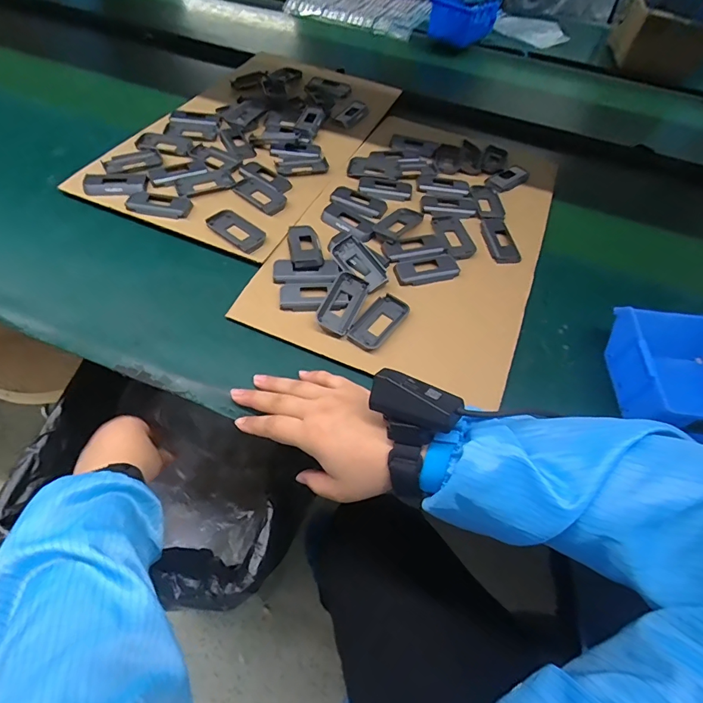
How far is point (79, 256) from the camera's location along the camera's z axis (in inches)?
19.61

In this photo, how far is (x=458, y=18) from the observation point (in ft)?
2.850

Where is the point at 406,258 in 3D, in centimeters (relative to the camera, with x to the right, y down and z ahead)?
(6.7, -11.2, 51.2)

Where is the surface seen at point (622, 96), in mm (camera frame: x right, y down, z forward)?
(490, -462, 767)

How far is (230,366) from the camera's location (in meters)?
0.433

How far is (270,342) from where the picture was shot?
17.47 inches

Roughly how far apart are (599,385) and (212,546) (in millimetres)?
530

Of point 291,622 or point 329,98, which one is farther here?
point 291,622

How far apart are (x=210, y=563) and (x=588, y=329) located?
1.594 ft

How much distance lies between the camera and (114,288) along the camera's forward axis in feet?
1.571

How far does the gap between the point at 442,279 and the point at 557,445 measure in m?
0.255

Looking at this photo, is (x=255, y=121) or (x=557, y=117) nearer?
(x=255, y=121)

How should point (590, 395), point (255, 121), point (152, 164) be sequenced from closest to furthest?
point (590, 395)
point (152, 164)
point (255, 121)

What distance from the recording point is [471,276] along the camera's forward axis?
508 millimetres

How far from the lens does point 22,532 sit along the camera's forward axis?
0.980 ft

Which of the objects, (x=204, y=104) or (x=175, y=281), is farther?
(x=204, y=104)

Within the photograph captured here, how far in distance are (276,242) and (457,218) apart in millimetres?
241

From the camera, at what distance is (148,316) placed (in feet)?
1.514

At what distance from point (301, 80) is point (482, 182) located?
408 millimetres

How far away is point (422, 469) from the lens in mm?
335

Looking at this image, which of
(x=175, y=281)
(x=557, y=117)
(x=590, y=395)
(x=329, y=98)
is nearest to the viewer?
(x=590, y=395)

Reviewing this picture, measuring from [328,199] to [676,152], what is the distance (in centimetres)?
60.4

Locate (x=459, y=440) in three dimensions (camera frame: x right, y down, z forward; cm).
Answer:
(8.4, 6.9, 32.8)
